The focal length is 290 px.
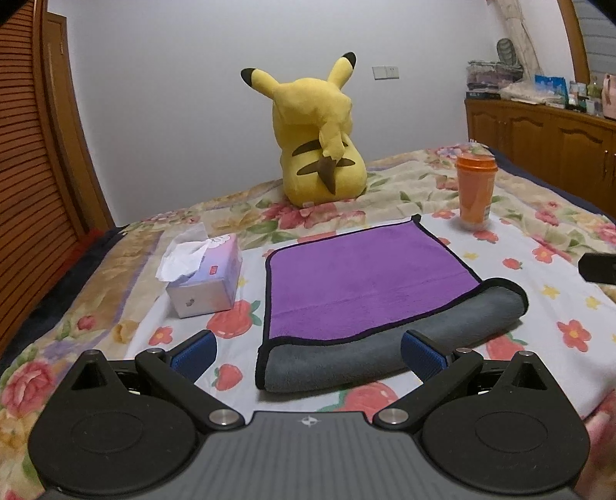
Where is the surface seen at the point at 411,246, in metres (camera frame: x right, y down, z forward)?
(0.165, -0.033, 0.453)

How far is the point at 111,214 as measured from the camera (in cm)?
160.0

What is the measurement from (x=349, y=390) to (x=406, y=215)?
18.42 inches

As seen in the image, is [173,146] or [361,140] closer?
[173,146]

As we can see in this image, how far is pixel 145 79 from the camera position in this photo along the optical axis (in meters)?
1.25

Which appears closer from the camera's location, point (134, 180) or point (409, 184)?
point (409, 184)

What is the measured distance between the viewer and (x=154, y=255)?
0.65 m

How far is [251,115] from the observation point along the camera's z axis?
1504 mm

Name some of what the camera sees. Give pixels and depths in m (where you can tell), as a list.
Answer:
- grey underside (385, 354): 0.262 m
- wooden cabinet (547, 139)
- bed (404, 181): 0.810 m
- tissue box (210, 281): 0.374 m
- purple towel (358, 281): 0.400 m
- yellow plush toy (320, 142): 0.666 m

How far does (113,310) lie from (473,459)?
59.2cm

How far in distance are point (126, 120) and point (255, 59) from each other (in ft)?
2.92

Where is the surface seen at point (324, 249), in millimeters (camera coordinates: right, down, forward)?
(23, -30, 498)

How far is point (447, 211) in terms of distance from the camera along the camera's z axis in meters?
0.56

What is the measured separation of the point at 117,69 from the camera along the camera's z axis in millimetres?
1151

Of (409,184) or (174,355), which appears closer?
(174,355)

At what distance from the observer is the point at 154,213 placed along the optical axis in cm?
169.5

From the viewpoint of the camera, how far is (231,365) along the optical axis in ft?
1.00

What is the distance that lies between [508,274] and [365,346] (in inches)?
9.95
